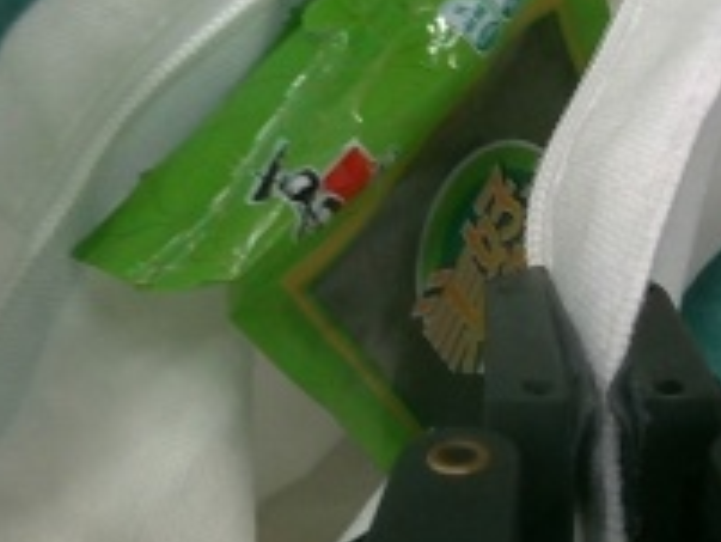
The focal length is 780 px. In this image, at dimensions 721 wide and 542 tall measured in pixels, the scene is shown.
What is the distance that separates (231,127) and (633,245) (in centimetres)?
10.4

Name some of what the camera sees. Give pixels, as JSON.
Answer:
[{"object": "green packet", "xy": [360, 195]}]

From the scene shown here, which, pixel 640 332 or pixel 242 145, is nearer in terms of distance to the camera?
pixel 640 332

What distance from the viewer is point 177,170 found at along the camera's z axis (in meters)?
0.17

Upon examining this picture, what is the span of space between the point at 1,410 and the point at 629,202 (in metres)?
0.14

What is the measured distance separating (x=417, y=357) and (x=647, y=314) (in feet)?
0.33

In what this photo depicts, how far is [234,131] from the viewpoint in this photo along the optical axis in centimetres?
17.3

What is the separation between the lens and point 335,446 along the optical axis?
223mm

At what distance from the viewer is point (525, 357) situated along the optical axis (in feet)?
0.28

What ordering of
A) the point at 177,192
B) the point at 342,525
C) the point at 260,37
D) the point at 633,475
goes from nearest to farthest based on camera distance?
the point at 633,475 < the point at 177,192 < the point at 260,37 < the point at 342,525

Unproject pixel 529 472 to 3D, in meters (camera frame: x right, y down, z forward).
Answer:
(0.017, 0.020, 0.077)

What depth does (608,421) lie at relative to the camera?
0.08 meters

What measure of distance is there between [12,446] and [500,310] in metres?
0.12

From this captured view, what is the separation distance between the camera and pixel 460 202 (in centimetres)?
19.2

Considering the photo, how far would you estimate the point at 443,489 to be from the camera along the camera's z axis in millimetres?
67

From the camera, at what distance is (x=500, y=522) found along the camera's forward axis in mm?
62

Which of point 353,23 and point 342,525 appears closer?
point 353,23

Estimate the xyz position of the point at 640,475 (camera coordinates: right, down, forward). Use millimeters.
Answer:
(28, 21, 75)
